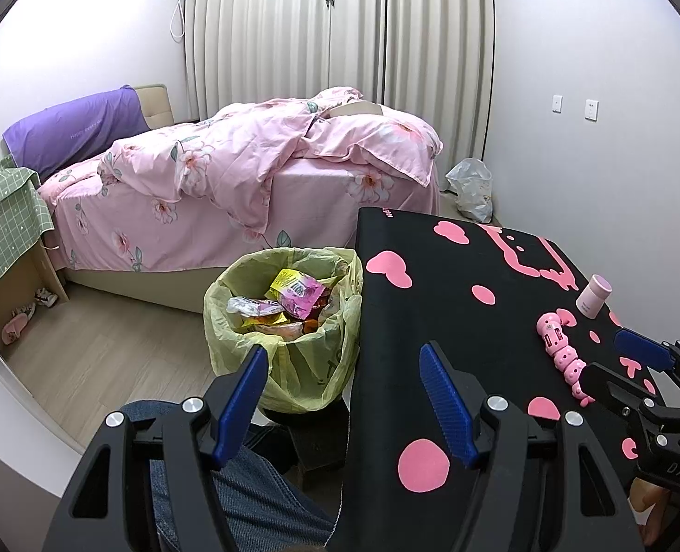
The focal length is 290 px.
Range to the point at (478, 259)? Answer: 18.6 inches
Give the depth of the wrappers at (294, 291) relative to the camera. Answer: 16.7 inches
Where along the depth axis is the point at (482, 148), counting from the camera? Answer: 79.8 inches
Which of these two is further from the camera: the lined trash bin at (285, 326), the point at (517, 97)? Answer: the point at (517, 97)
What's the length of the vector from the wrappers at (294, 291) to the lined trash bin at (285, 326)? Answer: 2.8 inches
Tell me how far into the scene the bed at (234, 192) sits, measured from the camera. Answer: 23.4 inches
